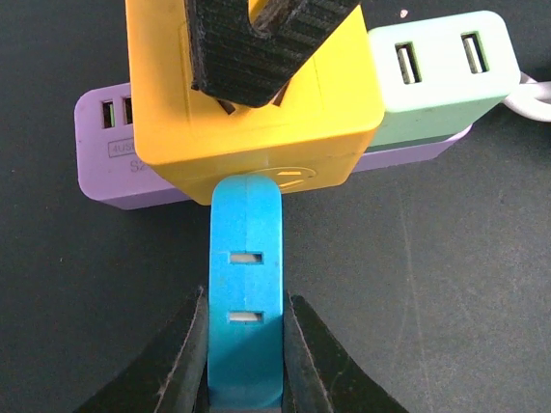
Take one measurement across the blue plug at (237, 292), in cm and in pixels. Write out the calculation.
Real span ≈ 1.6 cm
Endpoints: (208, 292), (282, 293)
Span in the image = √((282 − 208)² + (293 − 292)²) = 74 px
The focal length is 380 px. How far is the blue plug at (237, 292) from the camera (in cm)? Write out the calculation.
Depth = focal length × real span ÷ span in the image = 380 × 1.6 ÷ 74 = 8.2 cm
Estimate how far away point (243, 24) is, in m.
0.062
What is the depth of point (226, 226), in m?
0.084
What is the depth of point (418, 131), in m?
0.121
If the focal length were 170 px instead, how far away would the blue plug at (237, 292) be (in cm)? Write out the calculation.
Depth = focal length × real span ÷ span in the image = 170 × 1.6 ÷ 74 = 3.7 cm
